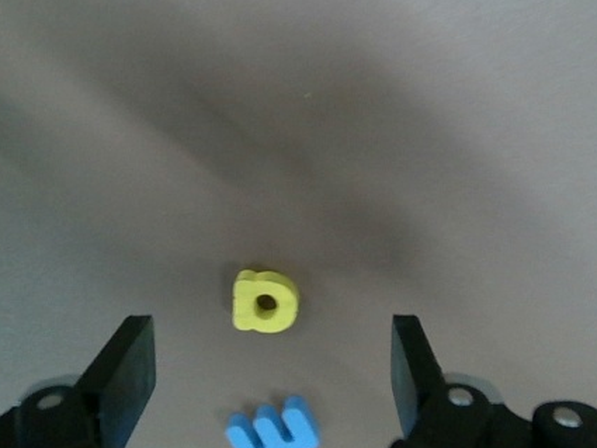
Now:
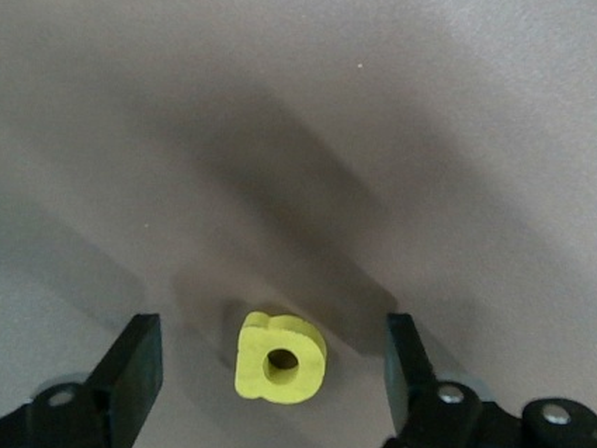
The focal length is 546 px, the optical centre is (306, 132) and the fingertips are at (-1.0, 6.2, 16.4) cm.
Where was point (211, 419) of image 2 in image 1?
[217, 346]
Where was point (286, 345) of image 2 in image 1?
[269, 292]
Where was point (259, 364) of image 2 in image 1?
[249, 306]
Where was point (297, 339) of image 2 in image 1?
[276, 287]
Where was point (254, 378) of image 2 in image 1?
[247, 316]
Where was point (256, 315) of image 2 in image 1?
[245, 272]
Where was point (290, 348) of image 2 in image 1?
[271, 294]
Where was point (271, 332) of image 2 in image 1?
[257, 283]
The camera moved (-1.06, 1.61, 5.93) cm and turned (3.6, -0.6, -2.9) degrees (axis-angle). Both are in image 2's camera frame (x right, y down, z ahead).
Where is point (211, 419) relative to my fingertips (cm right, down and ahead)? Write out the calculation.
In image 1: (217, 346)
Lens distortion: small
Without the rotation = (217, 346) rotated by (-3.6, 0.6, 2.9) degrees = (209, 381)
Parallax in y = 381 - 419 = -38 px
Pixels from centre = 381 - 132 = 249 px
Depth = (focal length × move down - pixels from centre × move ahead) / parallax = (546 × 1.61 - 249 × 5.93) / (-38) = (879.06 - 1476.57) / (-38) = -597.51 / (-38) = 15.7 cm
Right of the camera = (x - centre x) × depth / focal length = (211 - 306) × 15.7 / 546 = -2.7 cm
Down from the camera = (y - centre y) × depth / focal length = (419 - 132) × 15.7 / 546 = 8.3 cm
From the fingertips = (right, down, depth) - fingertips = (-2.7, 8.3, 15.7) - (-1.0, 6.2, 16.4) = (-1.7, 2.1, -0.7) cm
Is that point where the fingertips would close? no
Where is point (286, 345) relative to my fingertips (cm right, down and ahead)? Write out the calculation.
In image 1: (269, 292)
Lens distortion: small
Without the rotation = (269, 292) rotated by (-3.6, 0.6, 2.9) degrees = (265, 328)
Parallax in x = 265 - 286 = -21 px
Pixels from centre = 265 - 306 = -41 px
Depth = (focal length × move right - pixels from centre × move ahead) / parallax = (546 × (-1.06) - (-41) × 5.93) / (-21) = (-578.76 - (-243.13)) / (-21) = -335.63 / (-21) = 16.0 cm
Right of the camera = (x - centre x) × depth / focal length = (286 - 306) × 16.0 / 546 = -0.6 cm
Down from the camera = (y - centre y) × depth / focal length = (345 - 132) × 16.0 / 546 = 6.2 cm
From the fingertips = (right, down, depth) - fingertips = (-0.6, 6.2, 16.0) - (-1.0, 6.2, 16.4) = (0.4, 0.0, -0.4) cm
Is that point where the fingertips would close? yes
